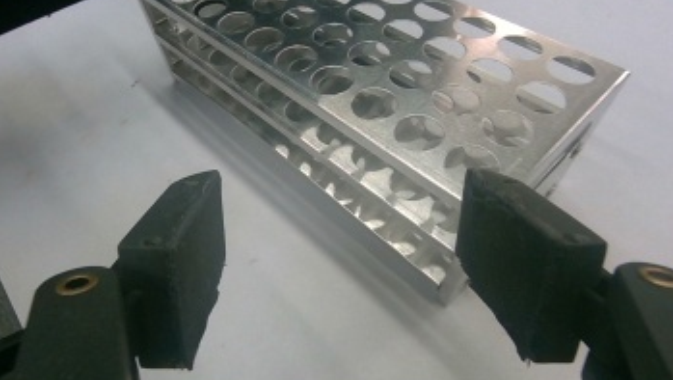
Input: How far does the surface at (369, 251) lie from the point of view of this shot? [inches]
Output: The surface at (369, 251) sits 8.3 inches from the camera.
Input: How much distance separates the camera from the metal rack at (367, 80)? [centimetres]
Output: The metal rack at (367, 80) sits 17.7 centimetres from the camera.
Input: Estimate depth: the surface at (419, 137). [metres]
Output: In this image, the depth of the surface at (419, 137) is roughly 0.159 metres.
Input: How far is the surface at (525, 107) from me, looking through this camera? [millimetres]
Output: Relative to the camera, the surface at (525, 107) sits at a depth of 164 millimetres.
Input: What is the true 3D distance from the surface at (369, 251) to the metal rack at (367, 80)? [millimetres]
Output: The straight-line distance between the surface at (369, 251) and the metal rack at (367, 80) is 83 millimetres.
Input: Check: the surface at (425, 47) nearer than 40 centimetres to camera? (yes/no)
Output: yes
